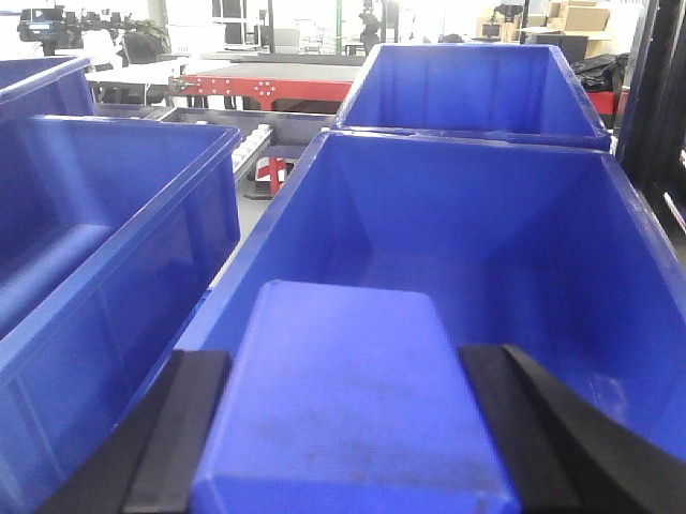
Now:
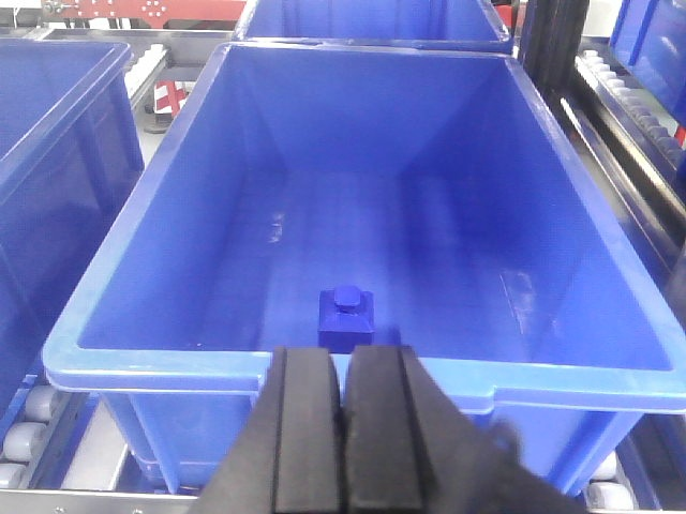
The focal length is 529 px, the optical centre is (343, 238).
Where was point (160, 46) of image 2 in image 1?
[266, 126]
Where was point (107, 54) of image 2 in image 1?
[220, 137]
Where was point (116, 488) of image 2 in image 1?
out of view
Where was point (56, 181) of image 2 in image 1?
[163, 248]
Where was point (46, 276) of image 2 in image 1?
[142, 335]
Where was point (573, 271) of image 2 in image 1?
[670, 387]
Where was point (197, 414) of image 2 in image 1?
hidden
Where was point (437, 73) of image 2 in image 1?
[529, 166]
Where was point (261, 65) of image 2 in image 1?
[355, 151]
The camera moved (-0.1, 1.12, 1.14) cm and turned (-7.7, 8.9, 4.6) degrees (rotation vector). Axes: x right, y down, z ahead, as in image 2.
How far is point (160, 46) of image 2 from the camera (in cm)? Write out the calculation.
Match in image 1: (266, 126)
Lens distortion: small
Without the rotation = (266, 126) rotated by (7.7, -8.9, -4.6) degrees = (162, 54)
Shift in y = 54 - 46 = 8 px, too small to triangulate
Depth by eye ≈ 109.0 cm
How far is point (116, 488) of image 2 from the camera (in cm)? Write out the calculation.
Match in image 1: out of view, so can't triangulate
Depth by eye ≈ 38.1 cm
